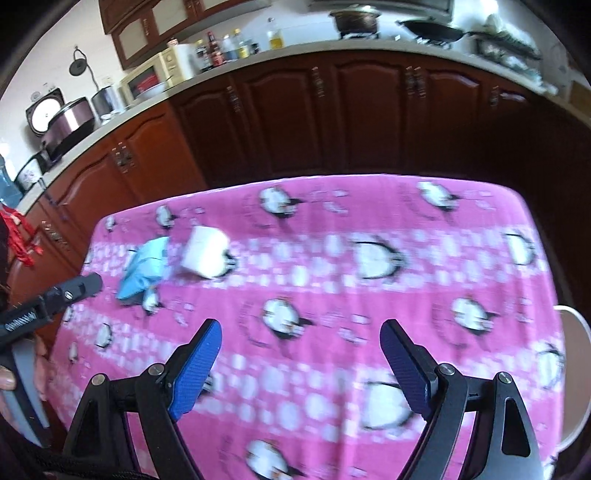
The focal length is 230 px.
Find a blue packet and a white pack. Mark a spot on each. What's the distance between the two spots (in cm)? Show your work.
Blue packet: at (146, 268), depth ≈ 25.2 cm
White pack: at (205, 251), depth ≈ 26.0 cm
Offset across the image ≈ 9.0 cm
Depth offset = 26.0 - 25.2 = 0.8 cm
Total distance = √(offset across the image² + depth offset²) = √(9.0² + 0.8²) = 9.0 cm
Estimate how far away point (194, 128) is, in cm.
100.1
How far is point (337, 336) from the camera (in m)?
0.198
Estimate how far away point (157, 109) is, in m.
0.803
